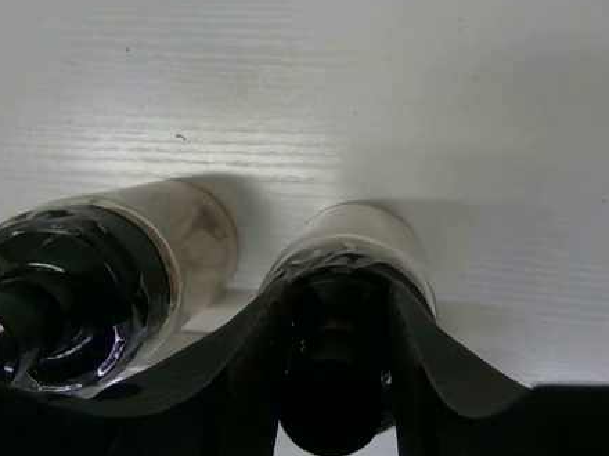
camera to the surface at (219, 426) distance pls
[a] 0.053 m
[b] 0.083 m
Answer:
b
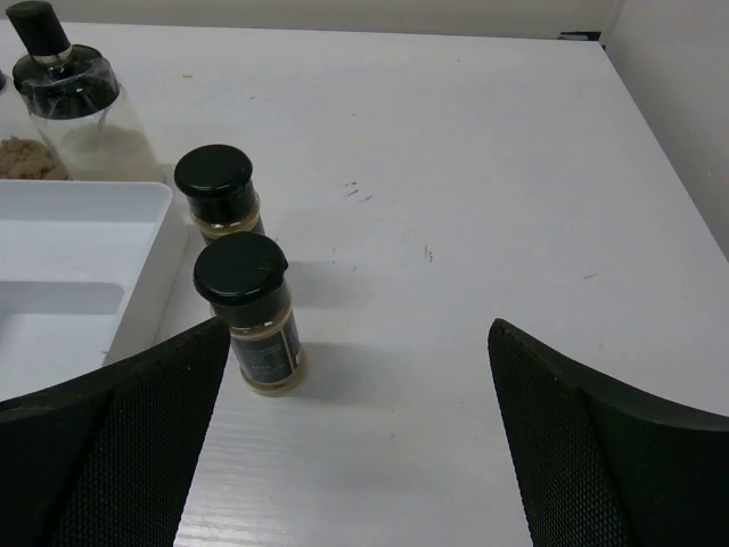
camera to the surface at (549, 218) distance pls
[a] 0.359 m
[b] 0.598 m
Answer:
a
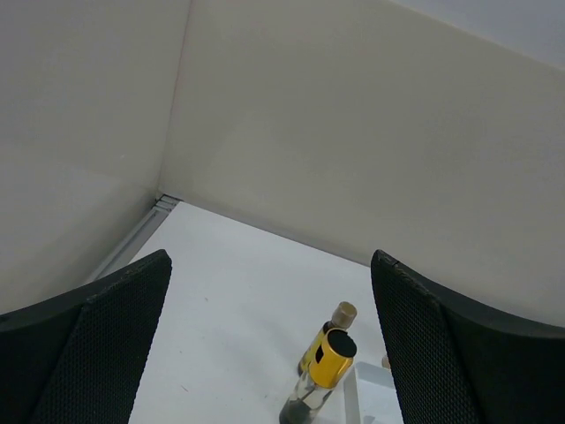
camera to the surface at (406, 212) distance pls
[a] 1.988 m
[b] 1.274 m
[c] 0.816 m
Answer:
c
